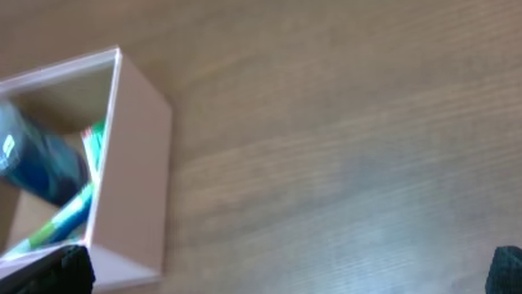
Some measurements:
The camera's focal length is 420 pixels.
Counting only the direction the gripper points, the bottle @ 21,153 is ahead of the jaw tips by 249 millimeters.
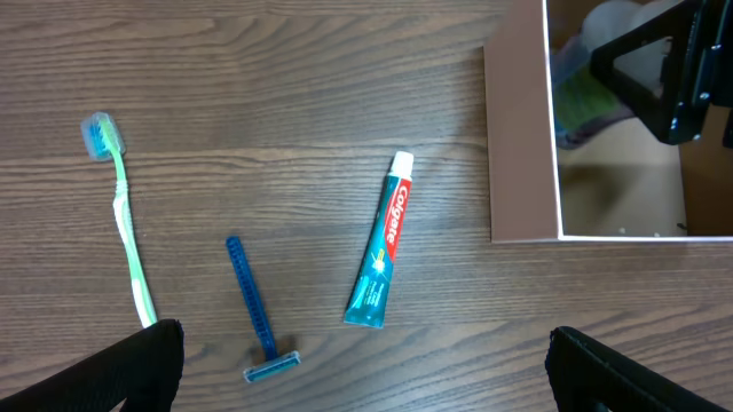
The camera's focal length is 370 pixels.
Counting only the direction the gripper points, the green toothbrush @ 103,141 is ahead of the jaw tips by 223 millimeters.
